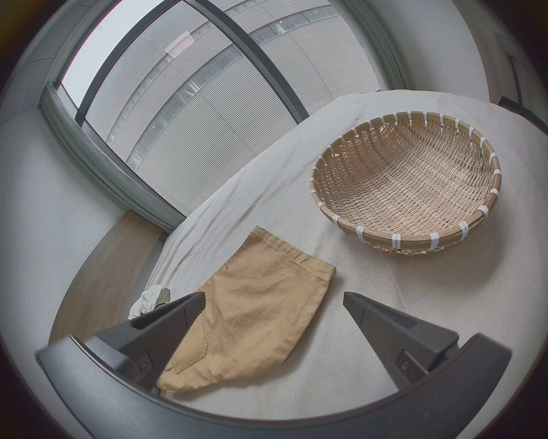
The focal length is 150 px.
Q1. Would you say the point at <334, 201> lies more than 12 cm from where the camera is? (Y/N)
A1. Y.

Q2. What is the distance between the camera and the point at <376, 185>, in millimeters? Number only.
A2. 232

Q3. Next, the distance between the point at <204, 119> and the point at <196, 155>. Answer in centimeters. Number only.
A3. 29.6

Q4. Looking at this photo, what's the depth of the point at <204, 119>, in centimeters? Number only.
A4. 93.0

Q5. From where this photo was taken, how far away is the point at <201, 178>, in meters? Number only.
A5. 1.178

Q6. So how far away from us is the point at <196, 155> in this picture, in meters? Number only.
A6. 1.065

